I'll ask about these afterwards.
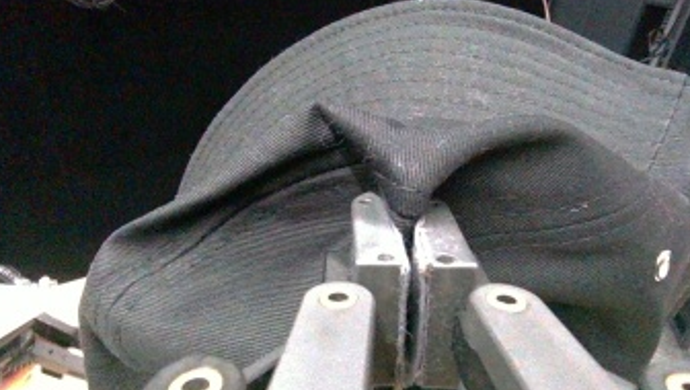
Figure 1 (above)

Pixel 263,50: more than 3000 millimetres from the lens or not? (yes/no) no
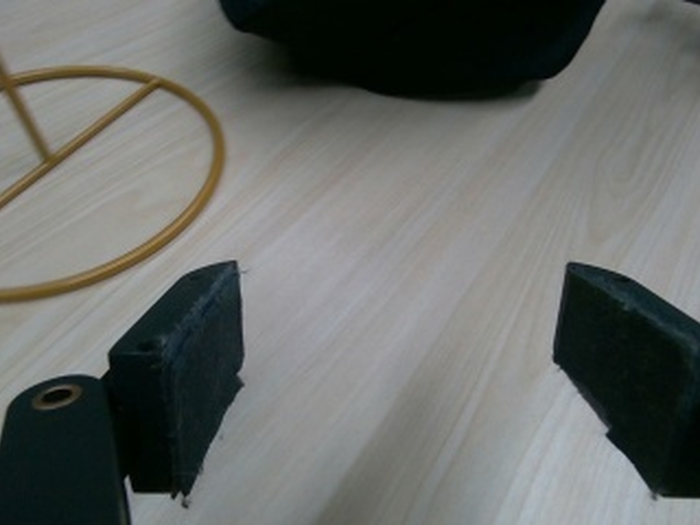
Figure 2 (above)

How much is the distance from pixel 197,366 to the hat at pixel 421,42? 235 millimetres or so.
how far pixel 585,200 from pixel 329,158 Just about 133 millimetres.
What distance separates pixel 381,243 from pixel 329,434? roughly 88 millimetres
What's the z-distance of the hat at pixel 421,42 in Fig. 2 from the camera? About 257 millimetres from the camera.
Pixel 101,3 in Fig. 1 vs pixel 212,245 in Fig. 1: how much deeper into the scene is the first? It's 810 millimetres deeper.
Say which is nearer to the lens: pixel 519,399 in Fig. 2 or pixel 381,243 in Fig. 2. Going with pixel 519,399 in Fig. 2.
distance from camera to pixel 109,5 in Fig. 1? The depth is 960 millimetres.
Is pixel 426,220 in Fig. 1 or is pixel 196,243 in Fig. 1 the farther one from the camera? It's pixel 196,243 in Fig. 1.
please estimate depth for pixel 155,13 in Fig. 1 It's roughly 1014 millimetres from the lens.
